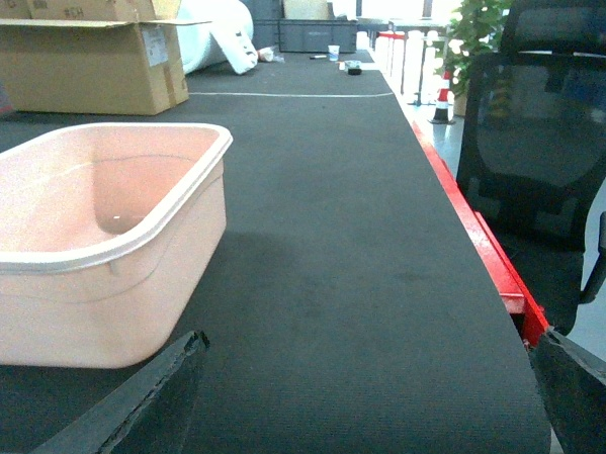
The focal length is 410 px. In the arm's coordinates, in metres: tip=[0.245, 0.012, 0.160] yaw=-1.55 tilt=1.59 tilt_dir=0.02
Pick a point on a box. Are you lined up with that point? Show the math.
Box: pixel (110, 292)
Going straight down, the gripper lands: below the image
Gap right in the image ≈ -0.176 m
Gap up in the image ≈ 0.171 m
Image right, in the arm's axes = (cos(yaw), sin(yaw)) = (cos(-1.55), sin(-1.55)) = (0.021, -1.000)
Image up, in the arm's axes = (-sin(yaw), cos(yaw)) = (1.000, 0.021)
Move = gap right * image right + gap up * image up = -0.176 * (0.021, -1.000) + 0.171 * (1.000, 0.021) = (0.167, 0.180) m
Target = tip + move = (0.245, 0.012) + (0.167, 0.180) = (0.412, 0.192) m
Length of the move = sqrt(0.167^2 + 0.180^2) = 0.246 m
Lined up (within 0.02 m)? 0.246 >= 0.02, so no
